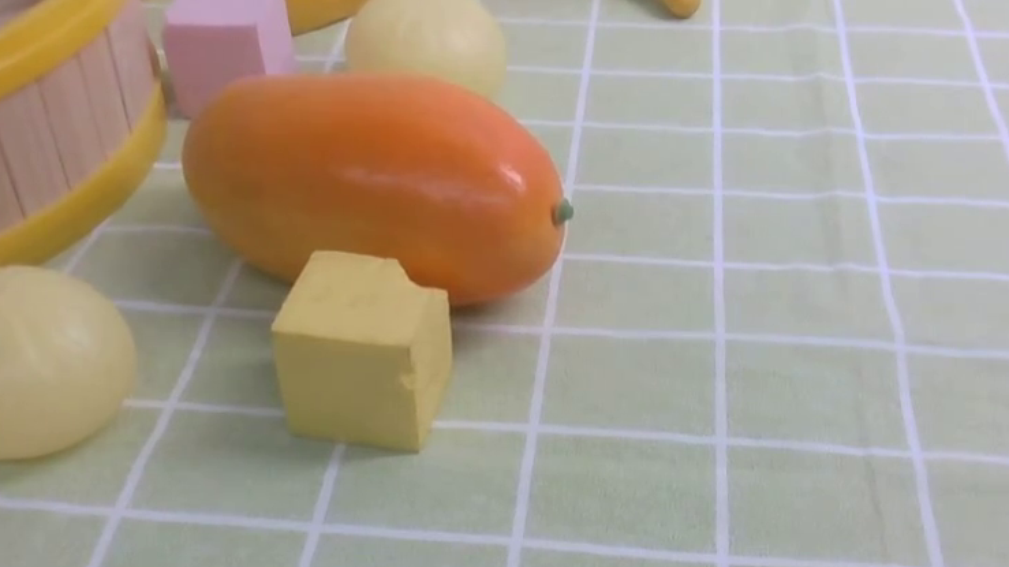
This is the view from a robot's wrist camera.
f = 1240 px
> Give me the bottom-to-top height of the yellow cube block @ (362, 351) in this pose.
1.4 inches
